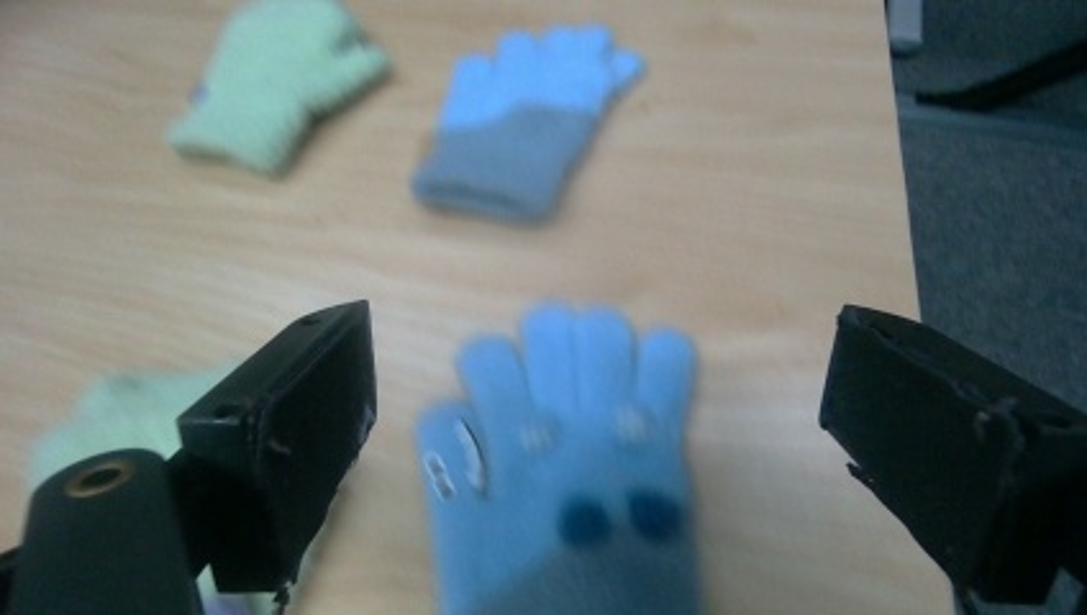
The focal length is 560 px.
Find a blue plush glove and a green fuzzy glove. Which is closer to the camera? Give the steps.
Blue plush glove: at (557, 483), depth ≈ 15.4 cm
Green fuzzy glove: at (296, 62), depth ≈ 25.6 cm
Comparison: 15.4 < 25.6
Closer to the camera: blue plush glove
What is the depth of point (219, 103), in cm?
24.7
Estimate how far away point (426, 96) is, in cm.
26.8
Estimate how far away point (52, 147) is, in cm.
26.7
